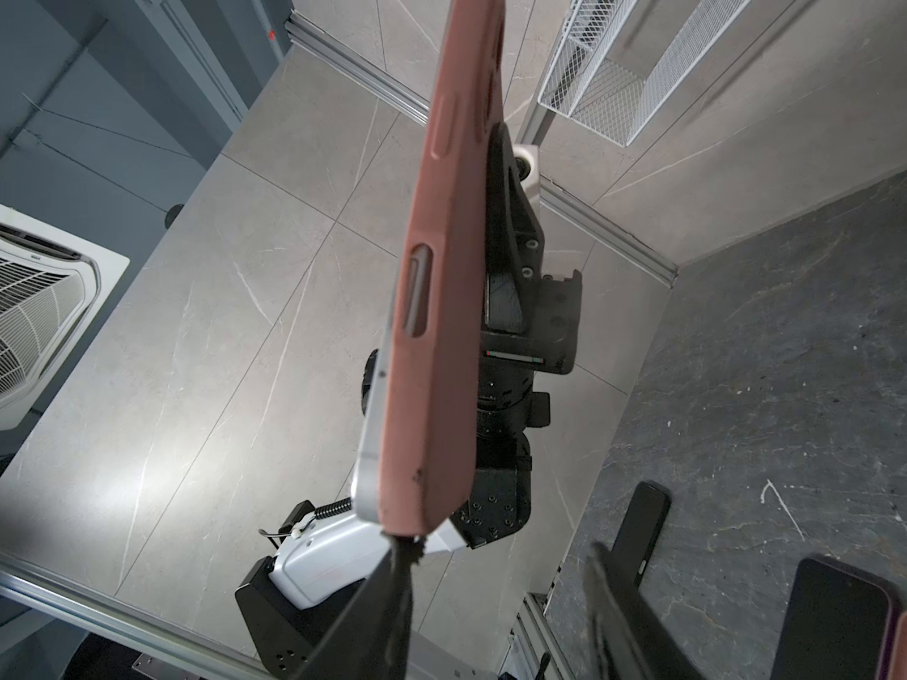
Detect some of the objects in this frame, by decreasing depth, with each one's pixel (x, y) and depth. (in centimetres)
- white metal mesh basket: [581, 83], 45.1 cm
- black smartphone: [839, 623], 30.2 cm

